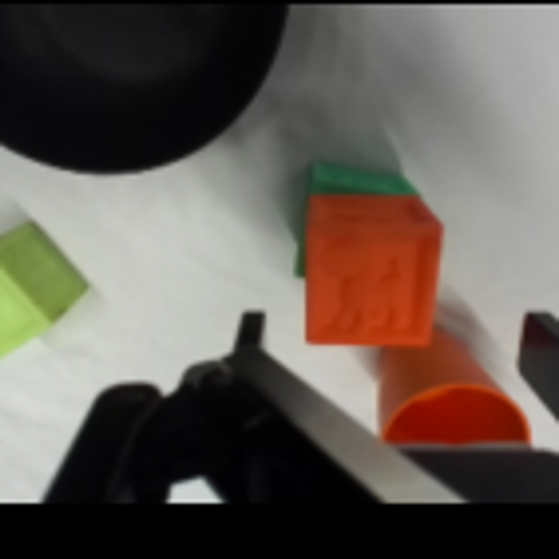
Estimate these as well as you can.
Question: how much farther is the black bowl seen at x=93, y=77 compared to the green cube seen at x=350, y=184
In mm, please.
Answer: The black bowl seen at x=93, y=77 is farther by 37 mm.

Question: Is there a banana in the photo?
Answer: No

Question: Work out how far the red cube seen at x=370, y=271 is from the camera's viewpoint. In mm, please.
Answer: 185 mm, roughly.

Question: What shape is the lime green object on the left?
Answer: A cube

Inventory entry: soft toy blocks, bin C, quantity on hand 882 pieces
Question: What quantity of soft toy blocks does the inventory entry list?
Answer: 882 pieces

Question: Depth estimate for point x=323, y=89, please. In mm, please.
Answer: About 266 mm from the camera.

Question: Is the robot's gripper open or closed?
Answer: Open

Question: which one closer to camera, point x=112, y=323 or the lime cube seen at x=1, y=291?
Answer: The lime cube seen at x=1, y=291.

